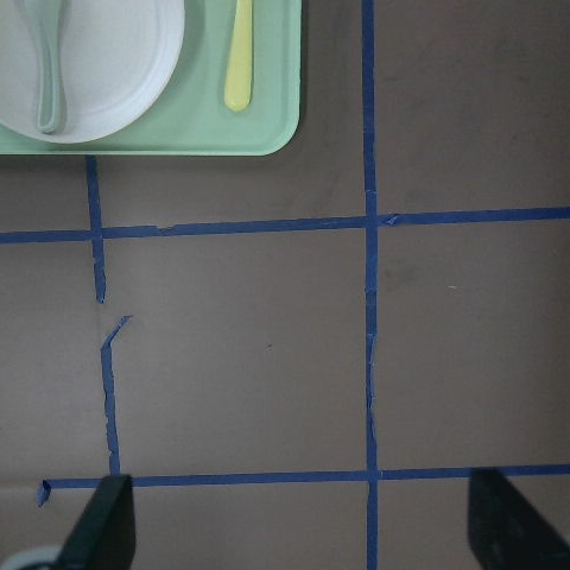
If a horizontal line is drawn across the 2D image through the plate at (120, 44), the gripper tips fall below it.
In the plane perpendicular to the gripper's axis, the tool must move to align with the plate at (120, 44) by 5.1 inches to the left and 9.0 inches up.
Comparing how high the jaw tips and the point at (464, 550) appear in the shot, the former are higher.
